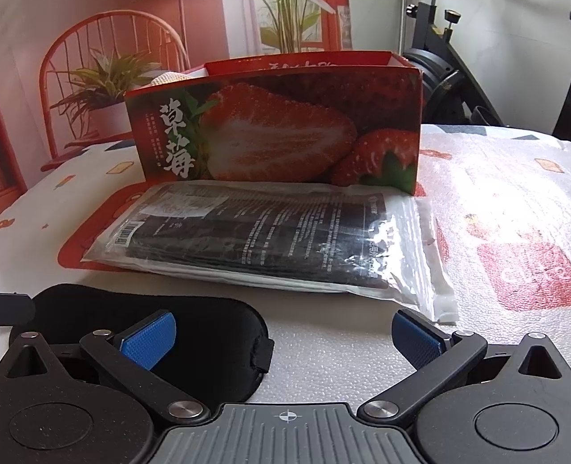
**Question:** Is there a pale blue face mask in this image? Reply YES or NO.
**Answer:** NO.

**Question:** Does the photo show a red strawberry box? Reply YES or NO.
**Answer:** YES.

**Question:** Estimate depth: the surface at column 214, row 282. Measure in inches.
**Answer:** 9.8 inches.

